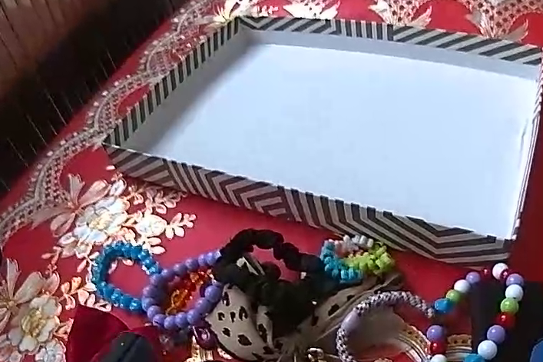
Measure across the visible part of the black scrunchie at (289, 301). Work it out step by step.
Physical size ~ 6.2 cm
Edge pixels: (233, 237), (312, 310)
Apparent size = sqrt((312 - 233)**2 + (310 - 237)**2) = 108 px
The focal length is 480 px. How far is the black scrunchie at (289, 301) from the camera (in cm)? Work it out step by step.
Distance = focal length * physical size / apparent size = 480 * 6.2 / 108 = 27.6 cm
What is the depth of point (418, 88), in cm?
41.3
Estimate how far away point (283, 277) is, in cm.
30.1
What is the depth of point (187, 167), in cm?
33.1
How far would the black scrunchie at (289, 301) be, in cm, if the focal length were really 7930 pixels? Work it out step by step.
Distance = focal length * physical size / apparent size = 7930 * 6.2 / 108 = 455.2 cm
